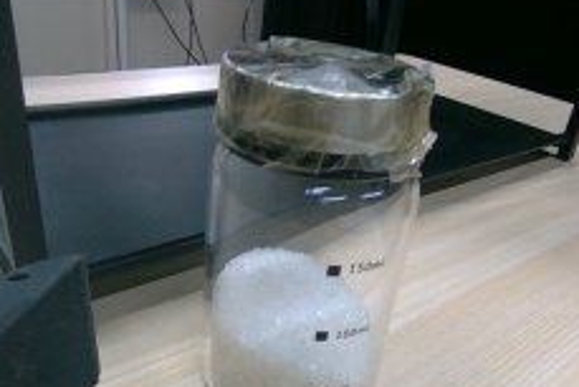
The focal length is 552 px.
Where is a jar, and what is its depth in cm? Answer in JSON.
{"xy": [315, 241], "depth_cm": 15.4}
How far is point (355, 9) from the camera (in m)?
1.519
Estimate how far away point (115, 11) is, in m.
1.599
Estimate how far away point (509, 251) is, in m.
0.323
